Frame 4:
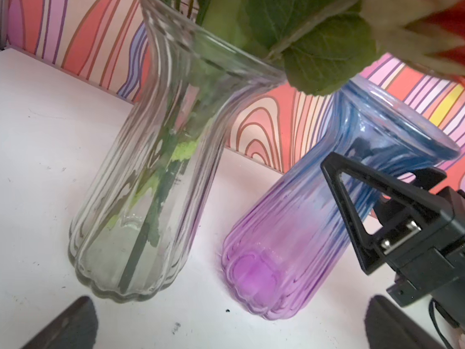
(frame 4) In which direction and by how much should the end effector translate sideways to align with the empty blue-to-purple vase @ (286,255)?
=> right by 5.3 centimetres
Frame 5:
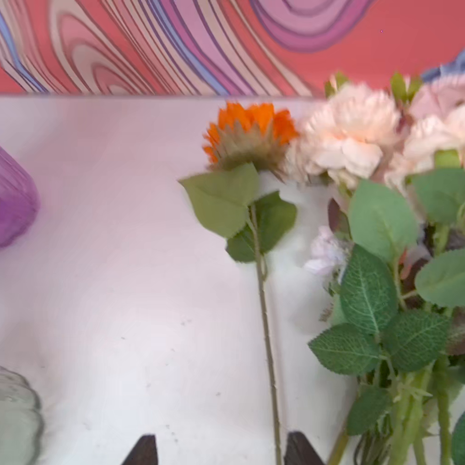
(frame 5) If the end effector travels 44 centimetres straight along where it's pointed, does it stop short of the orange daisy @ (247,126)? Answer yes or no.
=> no
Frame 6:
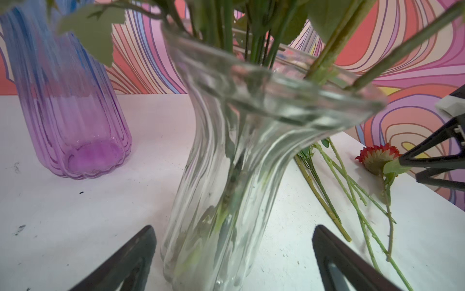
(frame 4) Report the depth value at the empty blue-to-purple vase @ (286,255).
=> 24.9 centimetres
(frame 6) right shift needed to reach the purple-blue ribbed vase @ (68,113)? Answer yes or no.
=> no
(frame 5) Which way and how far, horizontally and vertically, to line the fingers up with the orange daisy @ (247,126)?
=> right by 2.7 centimetres and up by 7.4 centimetres
